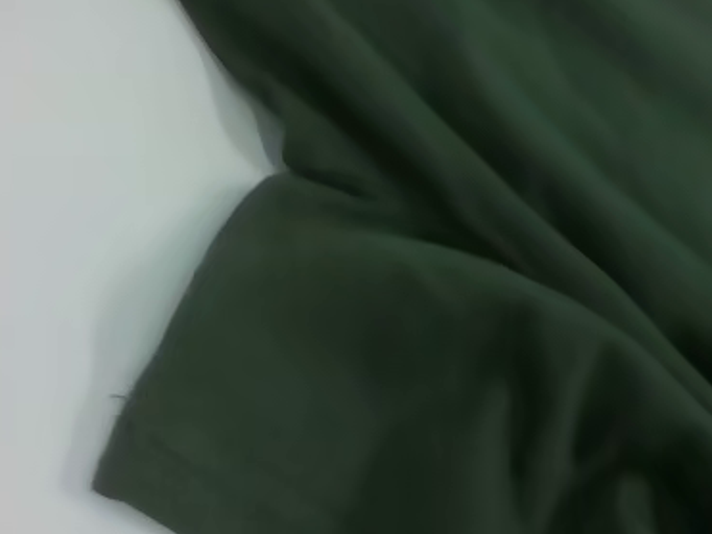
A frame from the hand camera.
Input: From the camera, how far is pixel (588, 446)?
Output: 24 centimetres
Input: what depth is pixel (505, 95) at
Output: 28 centimetres
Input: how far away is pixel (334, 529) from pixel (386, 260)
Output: 6 centimetres
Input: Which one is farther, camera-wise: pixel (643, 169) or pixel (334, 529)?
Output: pixel (643, 169)
